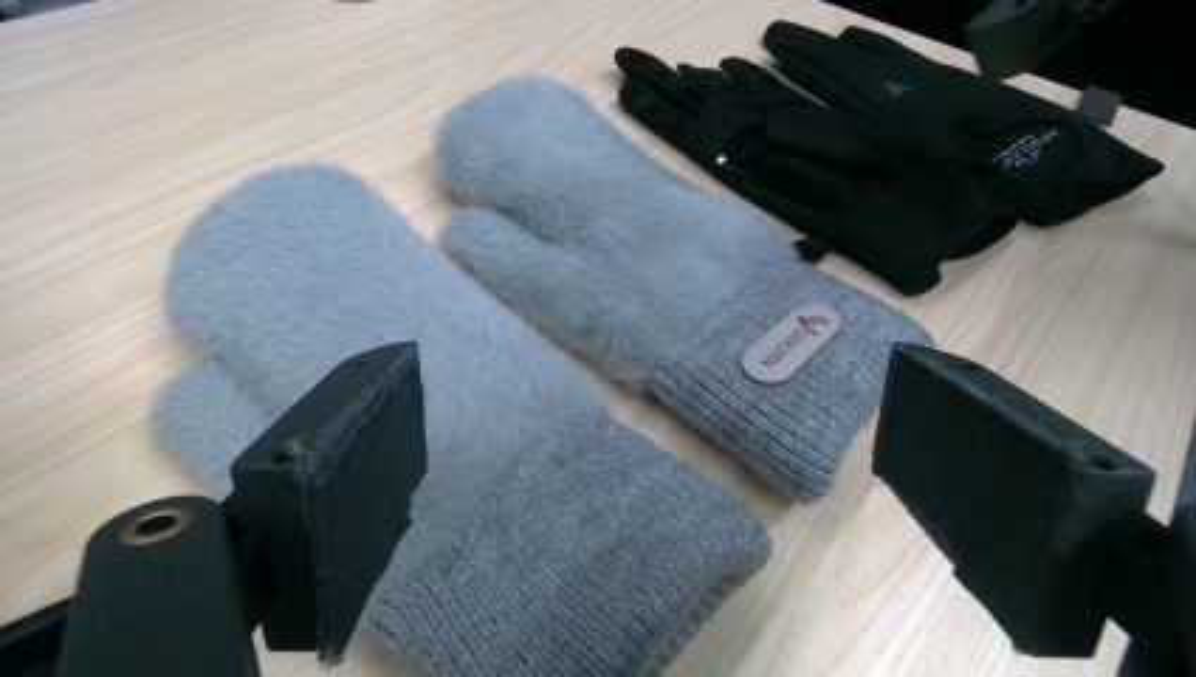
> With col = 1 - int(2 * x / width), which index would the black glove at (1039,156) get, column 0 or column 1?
column 0
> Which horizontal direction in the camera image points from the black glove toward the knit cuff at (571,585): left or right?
left
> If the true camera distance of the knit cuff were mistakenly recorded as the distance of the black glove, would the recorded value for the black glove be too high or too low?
too low
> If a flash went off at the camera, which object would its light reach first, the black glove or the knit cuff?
the knit cuff
